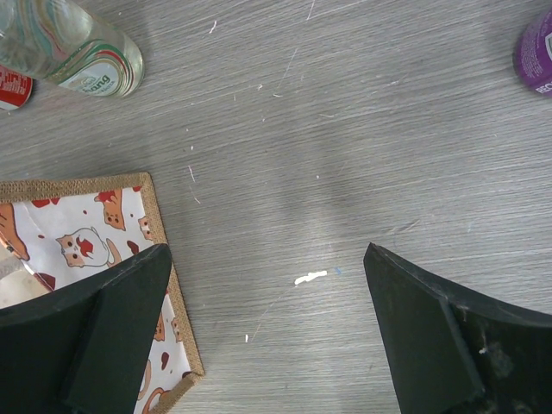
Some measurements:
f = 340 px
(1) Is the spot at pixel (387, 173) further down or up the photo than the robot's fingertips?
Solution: The spot at pixel (387, 173) is further up in the photo.
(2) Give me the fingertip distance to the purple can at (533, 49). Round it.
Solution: About 23cm straight-line.
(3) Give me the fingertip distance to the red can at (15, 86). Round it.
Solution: About 35cm straight-line.
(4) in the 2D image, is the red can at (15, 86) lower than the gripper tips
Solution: No.
